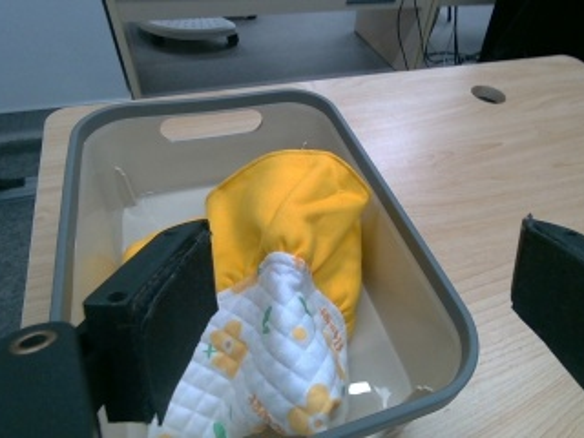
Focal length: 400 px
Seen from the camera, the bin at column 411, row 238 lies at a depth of 23.2 centimetres.
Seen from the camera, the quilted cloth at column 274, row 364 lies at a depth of 19.0 centimetres.
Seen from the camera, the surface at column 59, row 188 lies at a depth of 37.3 centimetres.
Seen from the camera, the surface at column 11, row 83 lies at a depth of 129.6 centimetres.
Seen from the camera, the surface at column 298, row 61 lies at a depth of 181.7 centimetres.
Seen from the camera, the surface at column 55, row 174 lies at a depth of 38.5 centimetres.
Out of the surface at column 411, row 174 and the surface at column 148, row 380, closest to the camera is the surface at column 148, row 380.
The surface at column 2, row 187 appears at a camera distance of 118.9 centimetres.
